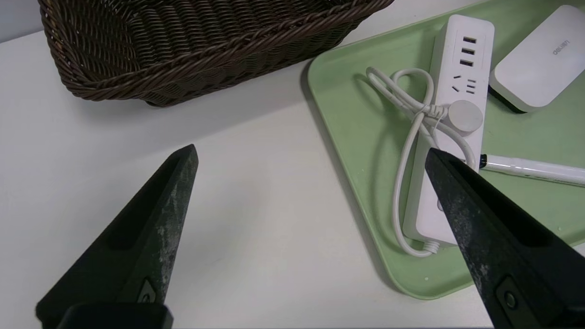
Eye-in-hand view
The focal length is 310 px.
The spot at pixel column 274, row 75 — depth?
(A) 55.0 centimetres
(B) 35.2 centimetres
(B)

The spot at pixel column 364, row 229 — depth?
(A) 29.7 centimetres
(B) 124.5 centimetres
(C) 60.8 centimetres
(A)

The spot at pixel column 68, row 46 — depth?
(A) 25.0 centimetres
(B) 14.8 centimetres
(A)

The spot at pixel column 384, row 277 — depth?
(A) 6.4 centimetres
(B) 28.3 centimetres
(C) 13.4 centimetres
(B)

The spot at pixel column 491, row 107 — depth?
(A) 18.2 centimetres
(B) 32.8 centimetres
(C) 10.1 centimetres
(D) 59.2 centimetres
(B)

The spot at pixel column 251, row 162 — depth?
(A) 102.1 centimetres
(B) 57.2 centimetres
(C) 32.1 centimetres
(C)

